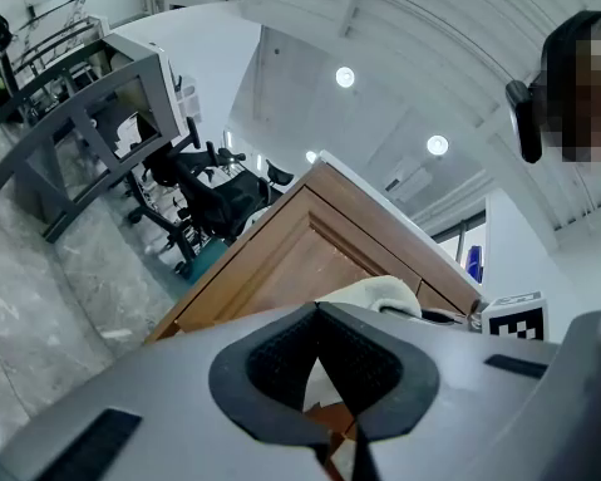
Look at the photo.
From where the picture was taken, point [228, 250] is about 26.5 centimeters away.
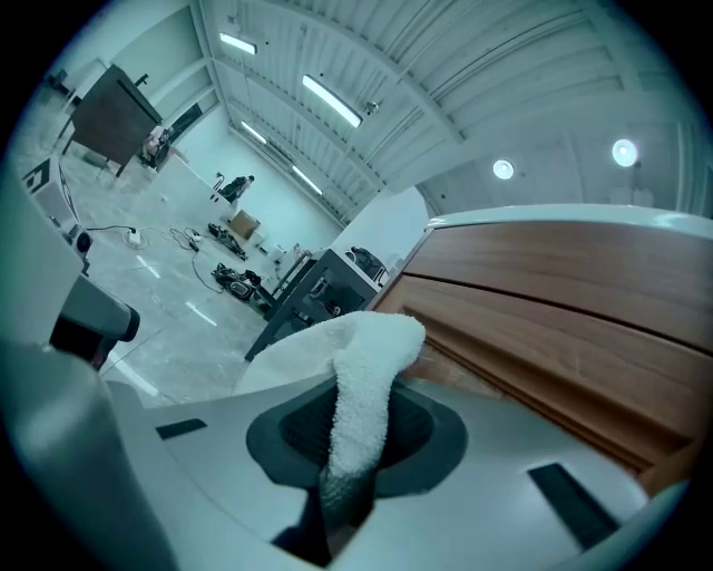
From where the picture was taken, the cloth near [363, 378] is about 6.7 centimeters away.
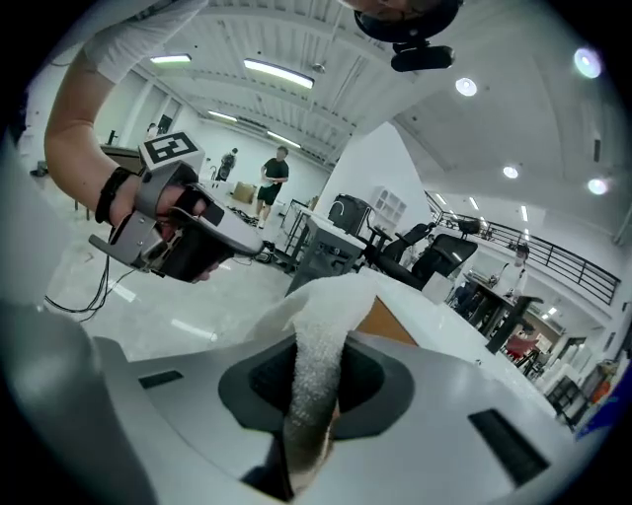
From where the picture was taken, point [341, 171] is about 286.9 centimeters away.
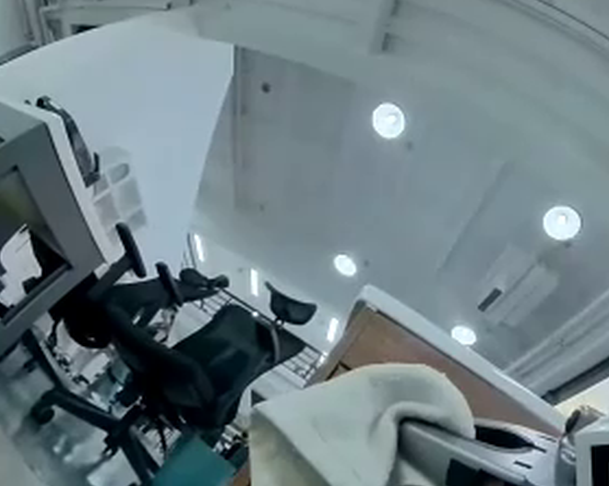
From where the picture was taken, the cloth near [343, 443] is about 17.9 centimeters away.
